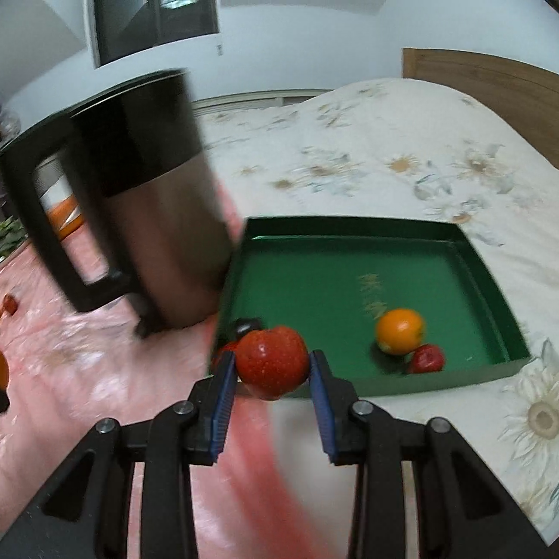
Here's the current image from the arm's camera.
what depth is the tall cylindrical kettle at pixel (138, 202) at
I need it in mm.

I'd say 170 mm.

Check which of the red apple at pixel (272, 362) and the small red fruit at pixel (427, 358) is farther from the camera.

It would be the small red fruit.

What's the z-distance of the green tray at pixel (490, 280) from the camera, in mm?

229 mm, roughly.

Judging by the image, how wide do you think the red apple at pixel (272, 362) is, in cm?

3.2 cm, roughly.

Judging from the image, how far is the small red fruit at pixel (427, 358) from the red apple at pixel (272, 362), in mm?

roughly 147 mm

